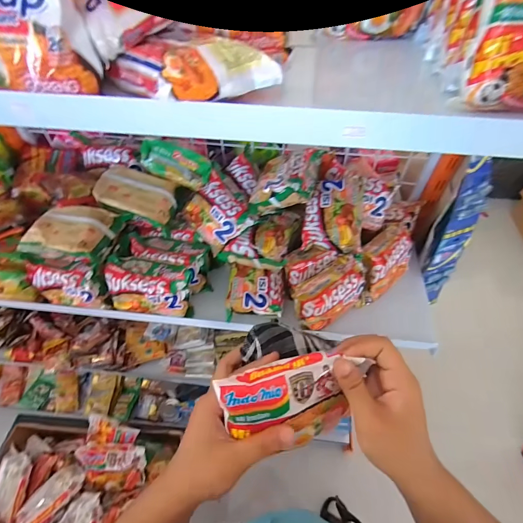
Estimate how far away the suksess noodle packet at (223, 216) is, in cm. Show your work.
Edge pixels: (210, 169), (253, 224)
Physical span ≈ 13.2 cm
Span in the image = √((253 − 210)² + (224 − 169)²) = 70 px
Focal length ≈ 310 px
Distance from the camera = focal length × physical span ÷ span in the image = 310 × 13.2 ÷ 70 = 58.5 cm
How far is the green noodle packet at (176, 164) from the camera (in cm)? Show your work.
Edge pixels: (140, 149), (209, 176)
Physical span ≈ 14.3 cm
Span in the image = √((209 − 140)² + (176 − 149)²) = 74 px
Distance from the camera = focal length × physical span ÷ span in the image = 310 × 14.3 ÷ 74 = 59.9 cm
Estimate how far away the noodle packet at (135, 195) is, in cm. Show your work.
Edge pixels: (97, 179), (176, 206)
Physical span ≈ 15.7 cm
Span in the image = √((176 − 97)² + (206 − 179)²) = 83 px
Distance from the camera = focal length × physical span ÷ span in the image = 310 × 15.7 ÷ 83 = 58.6 cm
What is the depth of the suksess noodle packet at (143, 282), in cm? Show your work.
Edge pixels: (103, 270), (193, 280)
Physical span ≈ 16.2 cm
Span in the image = √((193 − 103)² + (280 − 270)²) = 91 px
Distance from the camera = focal length × physical span ÷ span in the image = 310 × 16.2 ÷ 91 = 55.2 cm
